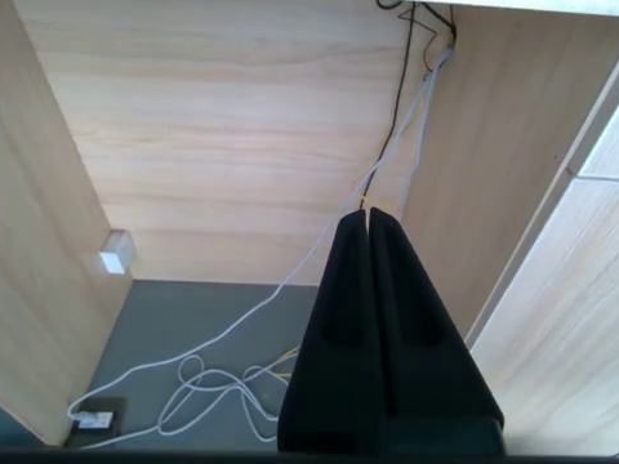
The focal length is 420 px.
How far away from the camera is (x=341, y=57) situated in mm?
755

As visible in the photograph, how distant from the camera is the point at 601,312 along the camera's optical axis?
1.712 ft

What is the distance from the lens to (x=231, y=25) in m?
0.74

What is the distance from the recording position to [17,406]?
2.696 ft

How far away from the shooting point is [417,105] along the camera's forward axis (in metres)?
0.77

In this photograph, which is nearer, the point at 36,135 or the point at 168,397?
the point at 36,135

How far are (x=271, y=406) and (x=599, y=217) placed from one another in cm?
83.3

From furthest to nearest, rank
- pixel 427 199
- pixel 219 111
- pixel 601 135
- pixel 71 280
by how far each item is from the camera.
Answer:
pixel 71 280 → pixel 219 111 → pixel 427 199 → pixel 601 135

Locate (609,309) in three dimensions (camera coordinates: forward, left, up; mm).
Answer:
(515, -379, -99)

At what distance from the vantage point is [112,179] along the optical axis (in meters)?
0.99

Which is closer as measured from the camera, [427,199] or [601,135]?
[601,135]

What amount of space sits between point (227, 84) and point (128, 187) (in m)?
0.36

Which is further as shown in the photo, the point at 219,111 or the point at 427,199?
the point at 219,111

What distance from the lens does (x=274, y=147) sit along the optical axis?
89.6 centimetres

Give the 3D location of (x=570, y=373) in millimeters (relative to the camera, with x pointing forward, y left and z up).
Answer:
(650, -415, -225)

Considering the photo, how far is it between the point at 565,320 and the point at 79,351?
0.97 m

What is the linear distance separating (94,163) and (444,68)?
741 millimetres

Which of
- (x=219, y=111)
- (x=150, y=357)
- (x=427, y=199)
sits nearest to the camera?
(x=427, y=199)

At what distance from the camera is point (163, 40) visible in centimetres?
76.8

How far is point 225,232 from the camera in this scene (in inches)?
42.50

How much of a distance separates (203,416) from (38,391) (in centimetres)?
33.3

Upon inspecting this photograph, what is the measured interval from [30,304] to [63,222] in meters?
0.17

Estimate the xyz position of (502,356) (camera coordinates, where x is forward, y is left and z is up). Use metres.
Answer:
(0.598, -0.279, -0.180)
